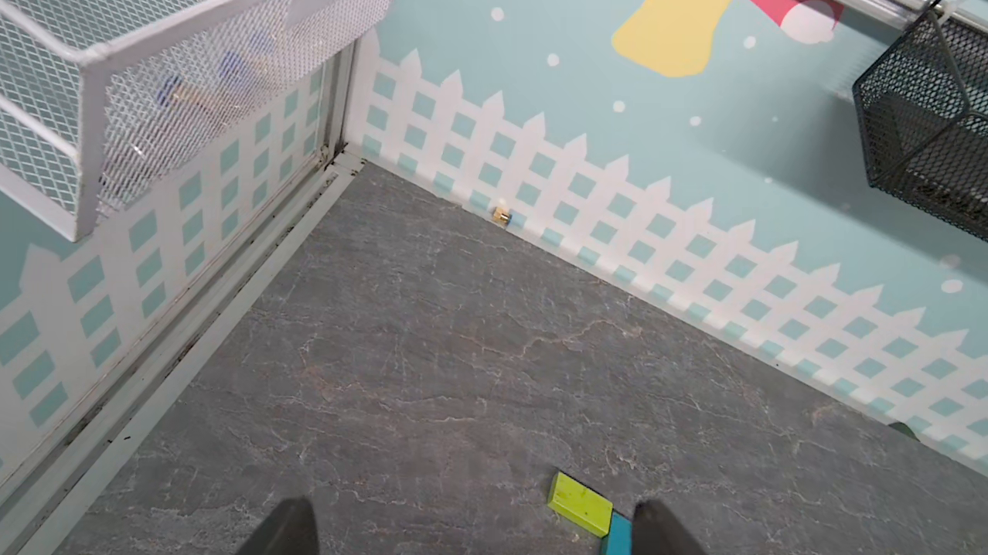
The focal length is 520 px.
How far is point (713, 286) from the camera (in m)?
0.747
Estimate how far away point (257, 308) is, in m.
0.536
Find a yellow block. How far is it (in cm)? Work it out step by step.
Position in the image: (578, 503)
Opposite edges: (551, 487), (610, 522)
Span in pixels = √((610 - 551)² + (522 - 487)²) = 69 px
True span ≈ 6.4 cm
Distance = focal length · true span / span in pixels = 520 · 6.4 / 69 = 48.2 cm
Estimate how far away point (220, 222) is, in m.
0.584
